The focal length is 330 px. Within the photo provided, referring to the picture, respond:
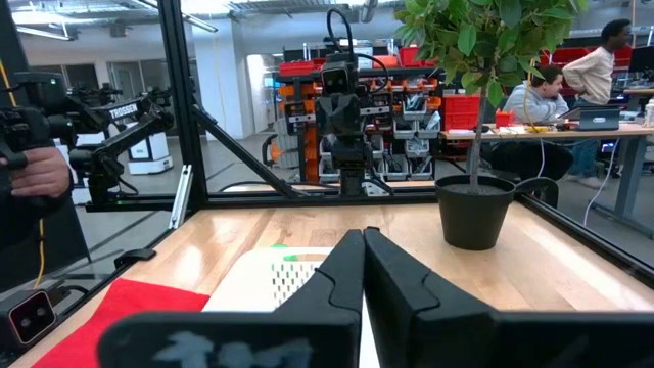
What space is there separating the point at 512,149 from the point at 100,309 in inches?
100.32

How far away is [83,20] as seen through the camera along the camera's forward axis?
4177 mm

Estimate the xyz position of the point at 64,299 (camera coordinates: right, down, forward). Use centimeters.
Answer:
(-32.9, 14.3, 40.8)

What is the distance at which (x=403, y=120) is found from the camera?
2158mm

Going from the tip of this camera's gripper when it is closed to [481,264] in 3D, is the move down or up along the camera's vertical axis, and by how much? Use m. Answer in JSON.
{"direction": "down", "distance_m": 0.098}

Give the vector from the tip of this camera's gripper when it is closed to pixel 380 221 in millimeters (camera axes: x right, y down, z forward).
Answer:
(92, 54, 538)

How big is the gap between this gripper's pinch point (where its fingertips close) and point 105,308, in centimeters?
40.9

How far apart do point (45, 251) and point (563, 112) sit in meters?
3.42

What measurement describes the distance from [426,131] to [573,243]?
64.49 inches

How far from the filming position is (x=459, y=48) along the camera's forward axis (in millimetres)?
483

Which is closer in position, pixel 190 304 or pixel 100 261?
pixel 190 304

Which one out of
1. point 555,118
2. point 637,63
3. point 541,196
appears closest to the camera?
point 541,196

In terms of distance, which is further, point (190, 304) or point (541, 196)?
point (541, 196)

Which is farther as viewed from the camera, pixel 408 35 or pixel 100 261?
pixel 100 261

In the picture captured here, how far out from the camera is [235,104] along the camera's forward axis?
476.3 centimetres

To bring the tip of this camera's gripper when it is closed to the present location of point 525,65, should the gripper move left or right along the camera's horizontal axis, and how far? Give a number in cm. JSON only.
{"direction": "right", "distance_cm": 26.4}

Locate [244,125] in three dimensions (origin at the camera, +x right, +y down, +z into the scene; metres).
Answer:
(-1.228, -0.867, 4.844)

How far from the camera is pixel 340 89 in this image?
0.57 m

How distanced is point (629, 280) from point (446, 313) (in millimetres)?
530

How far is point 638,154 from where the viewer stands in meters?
2.39

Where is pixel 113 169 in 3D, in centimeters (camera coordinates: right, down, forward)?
(-50.0, -3.5, 76.3)

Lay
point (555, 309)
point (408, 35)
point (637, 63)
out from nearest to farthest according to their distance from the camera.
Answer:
point (555, 309)
point (408, 35)
point (637, 63)

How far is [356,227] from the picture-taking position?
62.5cm

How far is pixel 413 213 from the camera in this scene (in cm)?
68.1

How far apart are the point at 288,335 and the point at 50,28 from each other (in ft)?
19.22

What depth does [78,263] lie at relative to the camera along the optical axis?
213.5 cm

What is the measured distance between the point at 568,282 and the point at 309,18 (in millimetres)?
4824
